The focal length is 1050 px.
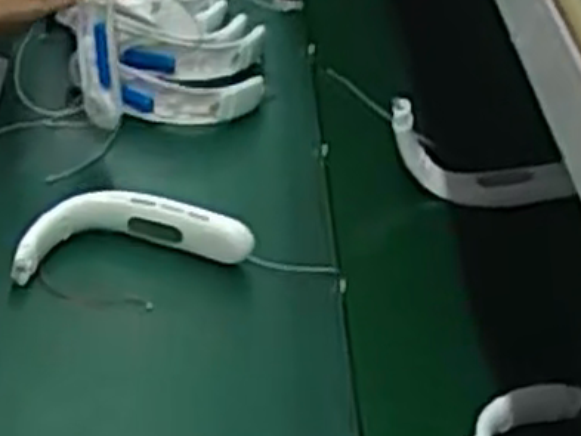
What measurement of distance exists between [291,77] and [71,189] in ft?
1.536

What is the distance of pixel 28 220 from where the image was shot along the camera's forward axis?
101.1 cm

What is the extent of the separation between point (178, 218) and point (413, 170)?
30.2cm

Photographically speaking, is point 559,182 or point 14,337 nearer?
point 14,337

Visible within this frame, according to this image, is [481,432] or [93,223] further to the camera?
[93,223]

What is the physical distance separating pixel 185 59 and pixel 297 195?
0.225 meters

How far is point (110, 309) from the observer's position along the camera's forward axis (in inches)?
39.53

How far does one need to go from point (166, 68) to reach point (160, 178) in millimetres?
167

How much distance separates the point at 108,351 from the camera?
987mm

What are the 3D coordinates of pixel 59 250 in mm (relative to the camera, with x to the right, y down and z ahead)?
(-226, 31, 1020)

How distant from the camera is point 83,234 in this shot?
41.29 inches

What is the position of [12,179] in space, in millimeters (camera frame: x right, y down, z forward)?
(-291, -42, 1088)

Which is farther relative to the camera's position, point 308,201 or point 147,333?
point 308,201

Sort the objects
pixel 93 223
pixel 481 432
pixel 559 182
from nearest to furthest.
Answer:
pixel 481 432
pixel 93 223
pixel 559 182

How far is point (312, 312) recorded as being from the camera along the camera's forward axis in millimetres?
1038

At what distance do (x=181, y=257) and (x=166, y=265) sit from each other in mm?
17

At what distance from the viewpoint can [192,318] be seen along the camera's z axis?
1024 mm

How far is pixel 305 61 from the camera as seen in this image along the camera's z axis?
1470 mm

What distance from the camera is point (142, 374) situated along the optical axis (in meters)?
0.991

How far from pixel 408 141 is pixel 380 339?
25.5cm

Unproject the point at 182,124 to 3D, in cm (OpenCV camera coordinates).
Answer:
(-12.9, -11.1, 126.7)

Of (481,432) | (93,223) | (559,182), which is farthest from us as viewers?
(559,182)

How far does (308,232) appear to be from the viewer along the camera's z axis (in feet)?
4.396
